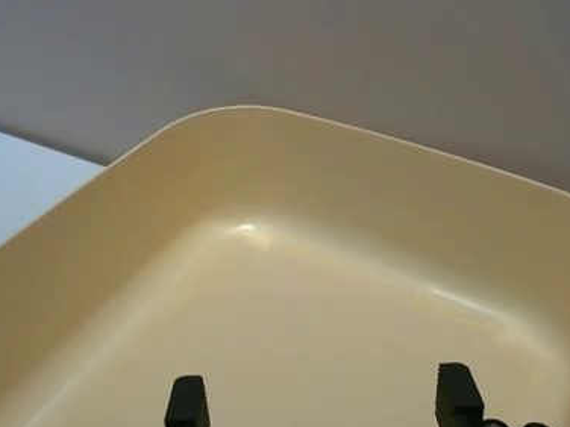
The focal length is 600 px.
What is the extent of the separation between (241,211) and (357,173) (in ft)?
0.27

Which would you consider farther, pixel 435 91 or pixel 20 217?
pixel 20 217

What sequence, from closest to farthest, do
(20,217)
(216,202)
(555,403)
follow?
(555,403)
(216,202)
(20,217)

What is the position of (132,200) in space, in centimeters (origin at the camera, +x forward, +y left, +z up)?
(31.9, 8.0, 0.6)

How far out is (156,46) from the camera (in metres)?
0.35

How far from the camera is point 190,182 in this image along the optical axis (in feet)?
1.14

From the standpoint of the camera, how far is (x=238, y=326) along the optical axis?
32.0 centimetres

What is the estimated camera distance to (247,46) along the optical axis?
32.3 cm

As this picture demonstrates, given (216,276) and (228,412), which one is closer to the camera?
(228,412)

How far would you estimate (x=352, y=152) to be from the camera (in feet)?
1.03

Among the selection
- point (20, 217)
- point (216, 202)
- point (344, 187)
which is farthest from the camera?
point (20, 217)

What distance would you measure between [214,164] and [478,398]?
22.7cm

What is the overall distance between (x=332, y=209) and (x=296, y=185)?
0.082ft

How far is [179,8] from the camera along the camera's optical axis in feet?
1.08

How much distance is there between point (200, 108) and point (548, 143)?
19.9 centimetres

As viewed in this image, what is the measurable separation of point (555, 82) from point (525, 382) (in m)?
0.14

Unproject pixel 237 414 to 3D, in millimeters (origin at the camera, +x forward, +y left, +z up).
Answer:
(282, 23, -97)

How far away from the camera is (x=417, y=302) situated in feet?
1.06

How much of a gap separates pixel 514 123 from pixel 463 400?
16.1 cm

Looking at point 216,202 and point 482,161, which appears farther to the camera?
point 216,202

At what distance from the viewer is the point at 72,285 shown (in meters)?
0.30

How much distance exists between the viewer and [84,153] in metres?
0.46

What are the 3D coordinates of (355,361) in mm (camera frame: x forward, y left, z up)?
(300, -36, -76)
